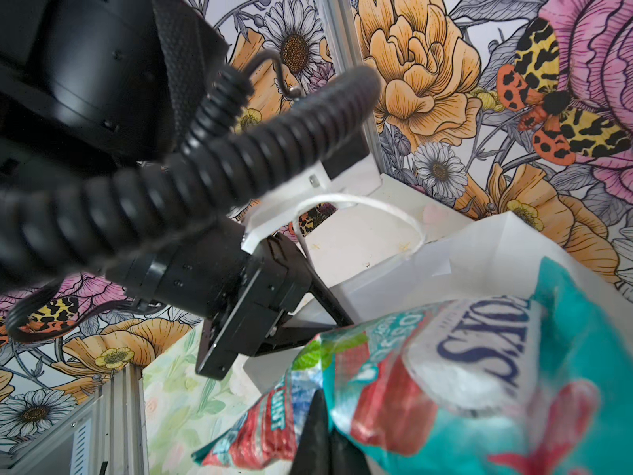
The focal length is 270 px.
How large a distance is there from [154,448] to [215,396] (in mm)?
123

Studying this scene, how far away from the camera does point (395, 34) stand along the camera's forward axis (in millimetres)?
402

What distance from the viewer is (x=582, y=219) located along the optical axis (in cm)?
32.2

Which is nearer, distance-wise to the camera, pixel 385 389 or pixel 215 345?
pixel 385 389

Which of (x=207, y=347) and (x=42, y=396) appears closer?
(x=207, y=347)

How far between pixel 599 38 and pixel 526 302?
11.79 inches

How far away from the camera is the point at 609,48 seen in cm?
22.5

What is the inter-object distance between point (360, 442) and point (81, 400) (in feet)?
2.520

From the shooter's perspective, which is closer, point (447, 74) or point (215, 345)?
point (215, 345)

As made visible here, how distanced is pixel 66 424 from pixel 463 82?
36.36 inches

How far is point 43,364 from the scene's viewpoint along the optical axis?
50.2cm

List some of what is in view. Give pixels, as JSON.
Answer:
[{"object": "teal packet", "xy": [489, 370]}]

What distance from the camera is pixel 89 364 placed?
0.544m

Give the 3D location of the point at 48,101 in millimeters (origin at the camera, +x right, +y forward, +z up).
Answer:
(-97, 103, 46)

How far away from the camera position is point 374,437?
0.061 m

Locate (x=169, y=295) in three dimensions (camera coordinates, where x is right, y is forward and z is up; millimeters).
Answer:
(-82, 151, -30)

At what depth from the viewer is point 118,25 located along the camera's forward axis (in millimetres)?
101

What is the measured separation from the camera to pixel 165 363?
1.804 feet
